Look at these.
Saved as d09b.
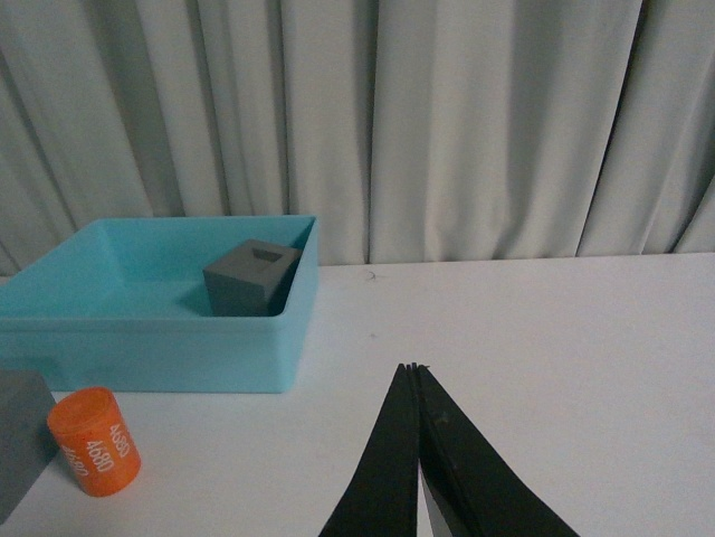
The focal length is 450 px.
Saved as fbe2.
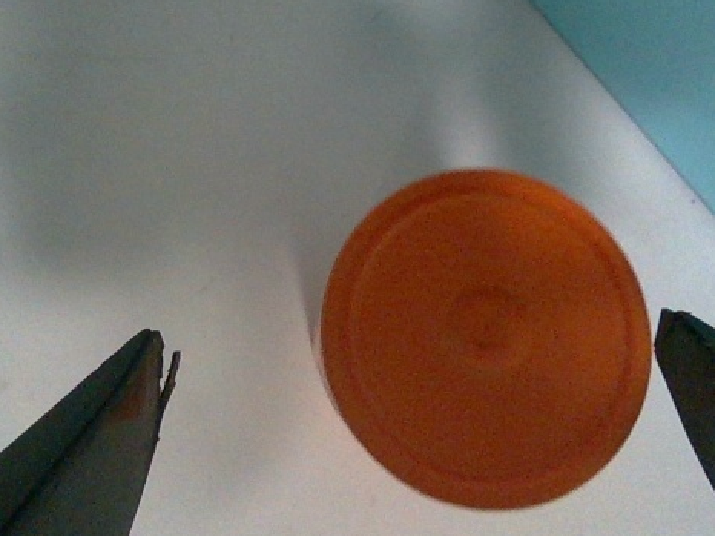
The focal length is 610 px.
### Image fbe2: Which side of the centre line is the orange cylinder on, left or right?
Right

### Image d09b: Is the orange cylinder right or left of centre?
Left

